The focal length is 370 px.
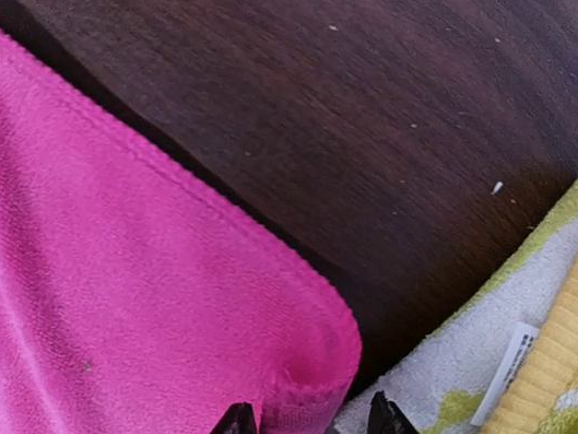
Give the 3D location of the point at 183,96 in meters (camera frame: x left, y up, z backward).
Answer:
(0.029, 0.032, -0.094)

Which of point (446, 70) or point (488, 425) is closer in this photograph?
point (488, 425)

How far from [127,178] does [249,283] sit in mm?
45

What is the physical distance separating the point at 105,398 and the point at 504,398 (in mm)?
123

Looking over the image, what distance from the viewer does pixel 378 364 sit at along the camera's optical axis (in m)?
0.113

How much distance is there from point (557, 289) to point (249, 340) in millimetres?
90

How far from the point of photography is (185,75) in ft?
0.304

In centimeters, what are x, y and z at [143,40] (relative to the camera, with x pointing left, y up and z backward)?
(4.1, 4.9, -9.0)

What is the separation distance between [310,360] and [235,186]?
5.5cm

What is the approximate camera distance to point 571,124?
0.106 metres

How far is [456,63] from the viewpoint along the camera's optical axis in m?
0.099

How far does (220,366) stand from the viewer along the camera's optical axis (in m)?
0.107

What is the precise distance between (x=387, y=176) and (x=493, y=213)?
0.040 m

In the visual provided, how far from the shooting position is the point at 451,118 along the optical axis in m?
0.102

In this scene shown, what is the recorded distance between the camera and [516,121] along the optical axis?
10.4 cm

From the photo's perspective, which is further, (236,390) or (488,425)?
(236,390)

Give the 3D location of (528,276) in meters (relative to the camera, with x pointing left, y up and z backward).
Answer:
(-0.069, -0.017, -0.090)

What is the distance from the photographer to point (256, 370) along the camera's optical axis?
106 millimetres

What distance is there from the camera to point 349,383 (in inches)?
4.00
